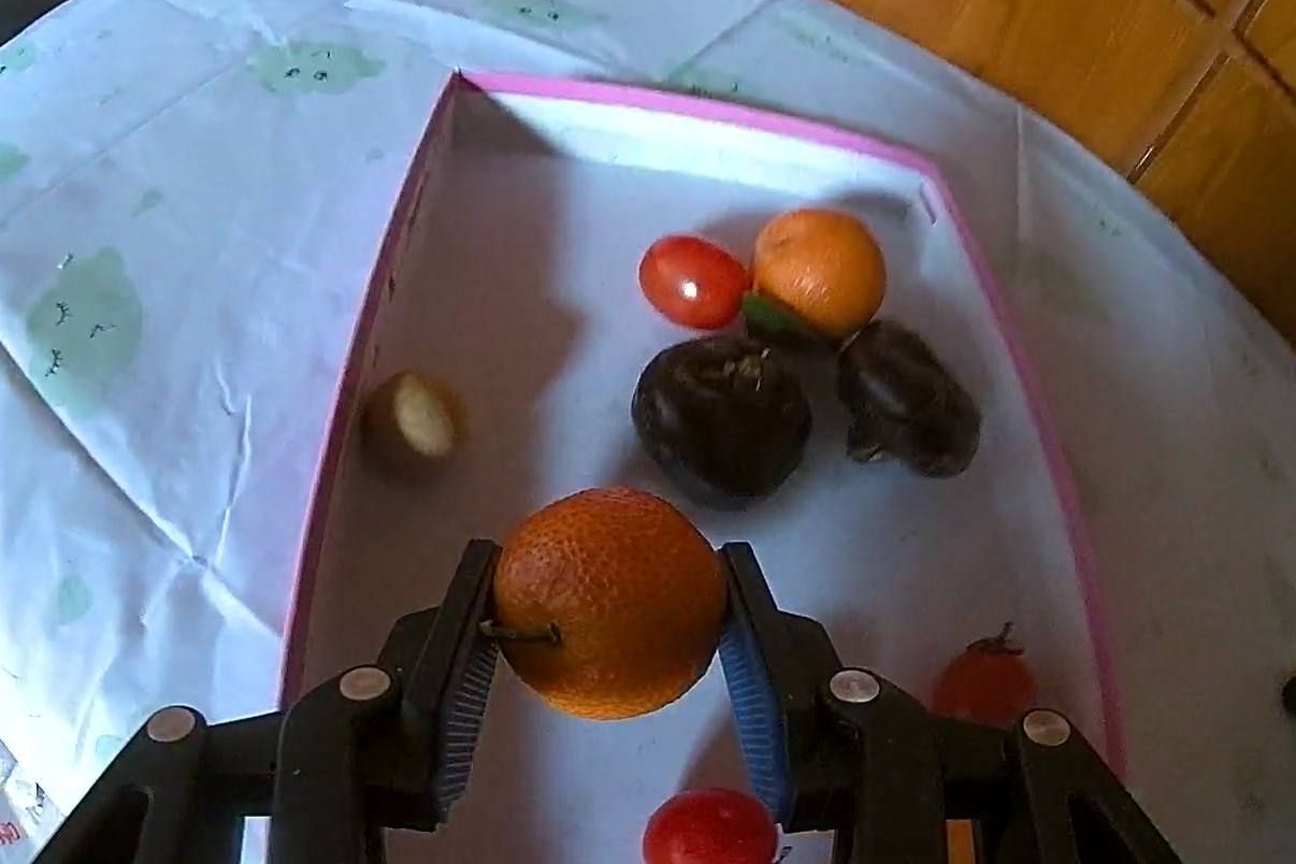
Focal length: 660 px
To make space for a caption beside the red fruit seen at x=983, y=685, away from the tomato seen at x=691, y=277, should the image be padded on the left or right edge?
Right.
Sweeping your eyes across the image from right to left, which do you reach first, the tomato seen at x=691, y=277 or the red fruit seen at x=983, y=685?
The red fruit.
After applying np.flipud to the image, which would appear higher, the tomato seen at x=691, y=277 or the orange seen at x=607, y=567?
The orange.
